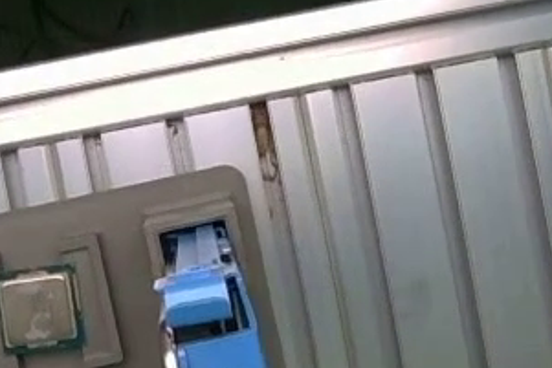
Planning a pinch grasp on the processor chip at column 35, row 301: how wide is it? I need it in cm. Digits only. 3.5
